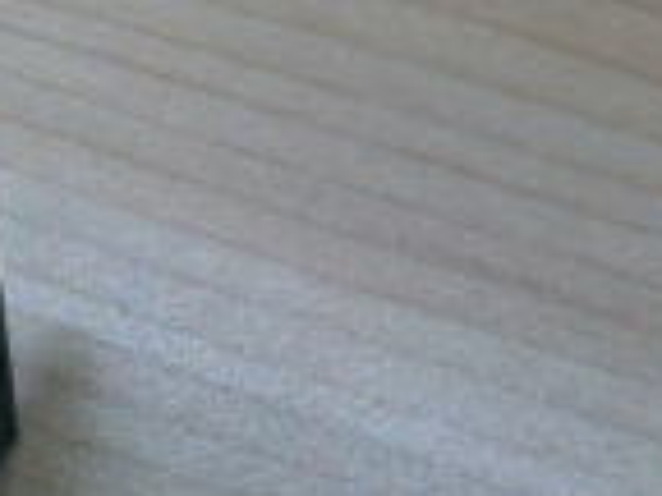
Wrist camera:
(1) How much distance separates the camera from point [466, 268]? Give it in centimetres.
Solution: 10.7 centimetres.
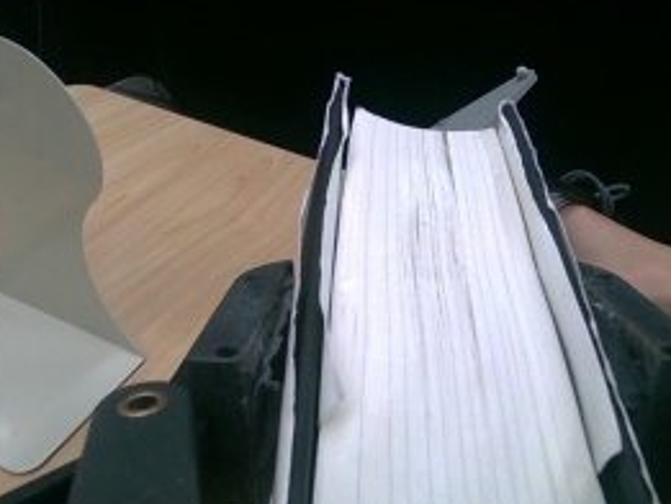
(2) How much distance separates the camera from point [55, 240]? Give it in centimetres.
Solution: 29.3 centimetres.
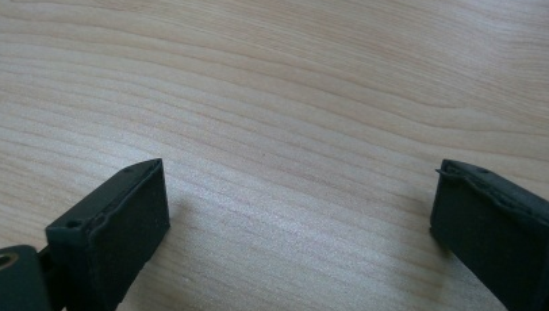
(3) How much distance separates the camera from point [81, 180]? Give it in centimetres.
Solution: 10.7 centimetres.
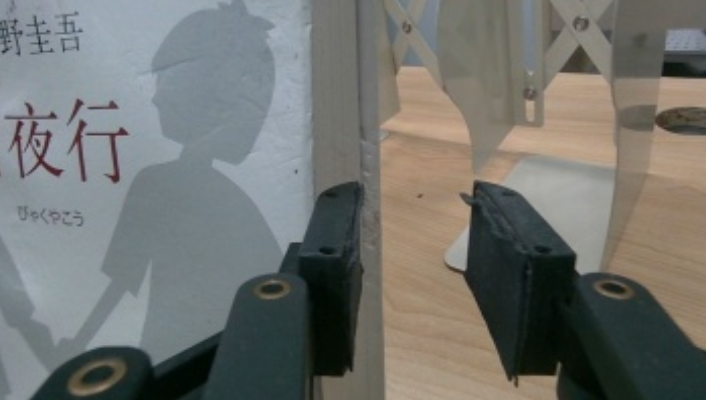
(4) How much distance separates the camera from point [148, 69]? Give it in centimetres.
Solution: 12.1 centimetres.
